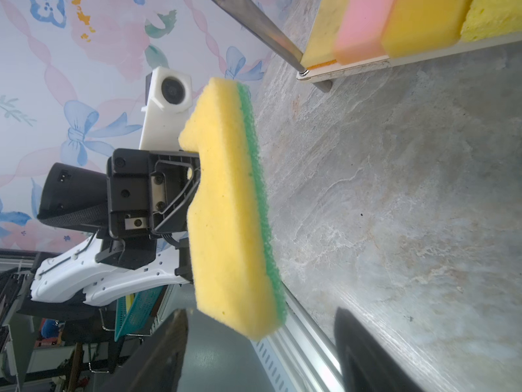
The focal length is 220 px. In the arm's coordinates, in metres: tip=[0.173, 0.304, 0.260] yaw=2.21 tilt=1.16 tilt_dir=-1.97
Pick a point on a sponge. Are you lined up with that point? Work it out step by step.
Sponge: at (228, 203)
Where the gripper would land, going straight down: (429, 310)
Gap right in the picture ≈ -0.006 m
Gap up in the picture ≈ 0.049 m
Picture right, in the arm's axes = (cos(yaw), sin(yaw)) = (cos(2.21), sin(2.21)) = (-0.597, 0.803)
Picture up, in the arm's axes = (-sin(yaw), cos(yaw)) = (-0.803, -0.597)
Move = gap right × picture right + gap up × picture up = -0.006 × (-0.597, 0.803) + 0.049 × (-0.803, -0.597) = (-0.036, -0.034) m
New position = tip + move = (0.173, 0.304) + (-0.036, -0.034) = (0.137, 0.270) m
Length of the move = √((-0.036)² + (-0.034)²) = 0.050 m
Lined up (within 0.02 m)? 0.050 ≥ 0.02, so no
